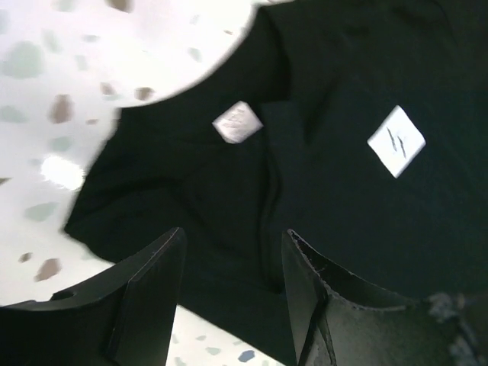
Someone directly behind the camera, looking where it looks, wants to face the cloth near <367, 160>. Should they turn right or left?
Right
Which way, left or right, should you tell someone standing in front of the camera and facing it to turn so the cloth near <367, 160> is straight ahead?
Left
